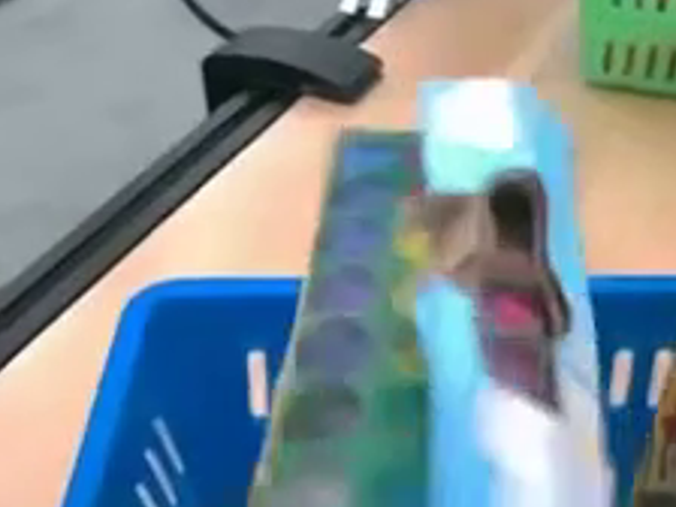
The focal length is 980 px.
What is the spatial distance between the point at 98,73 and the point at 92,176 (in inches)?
16.91

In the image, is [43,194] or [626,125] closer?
[626,125]

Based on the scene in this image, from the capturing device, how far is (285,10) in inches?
94.65

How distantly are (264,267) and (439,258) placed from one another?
0.568 feet

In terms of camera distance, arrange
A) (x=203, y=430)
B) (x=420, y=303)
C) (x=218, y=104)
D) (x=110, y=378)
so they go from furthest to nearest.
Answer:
(x=218, y=104) → (x=203, y=430) → (x=110, y=378) → (x=420, y=303)

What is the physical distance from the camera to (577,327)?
0.283 feet

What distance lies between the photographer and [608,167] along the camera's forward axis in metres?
0.300

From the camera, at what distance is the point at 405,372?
86mm

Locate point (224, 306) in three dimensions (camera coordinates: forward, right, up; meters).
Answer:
(0.163, -0.019, -0.009)

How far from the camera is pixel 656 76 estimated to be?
327 mm

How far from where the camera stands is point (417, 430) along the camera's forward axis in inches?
3.17

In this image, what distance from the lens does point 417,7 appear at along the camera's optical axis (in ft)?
1.318

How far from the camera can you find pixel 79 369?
0.234m

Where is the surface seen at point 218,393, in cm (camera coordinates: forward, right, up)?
(17.1, -2.1, -2.5)

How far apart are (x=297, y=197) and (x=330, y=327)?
0.202 m

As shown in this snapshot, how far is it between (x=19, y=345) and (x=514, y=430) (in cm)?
19.2

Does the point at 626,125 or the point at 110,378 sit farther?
the point at 626,125

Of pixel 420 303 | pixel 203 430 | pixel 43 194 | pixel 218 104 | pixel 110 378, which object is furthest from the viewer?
pixel 43 194

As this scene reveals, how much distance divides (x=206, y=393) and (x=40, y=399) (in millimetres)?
73

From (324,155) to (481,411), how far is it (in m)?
0.237

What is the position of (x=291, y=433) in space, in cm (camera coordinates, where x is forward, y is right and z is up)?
(8.2, -0.4, -1.5)

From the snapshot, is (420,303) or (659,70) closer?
(420,303)

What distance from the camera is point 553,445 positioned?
0.075m
